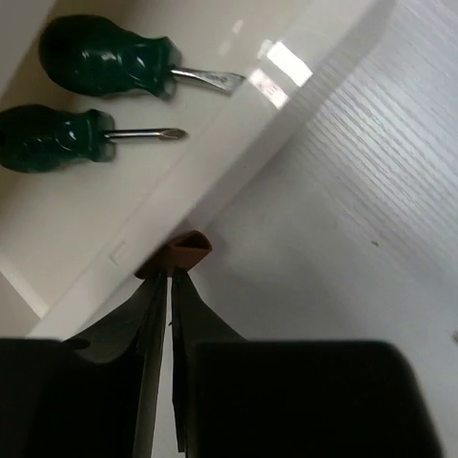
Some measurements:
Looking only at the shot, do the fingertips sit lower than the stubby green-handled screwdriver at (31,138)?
yes

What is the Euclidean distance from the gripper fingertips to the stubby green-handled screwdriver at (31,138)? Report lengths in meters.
0.098m

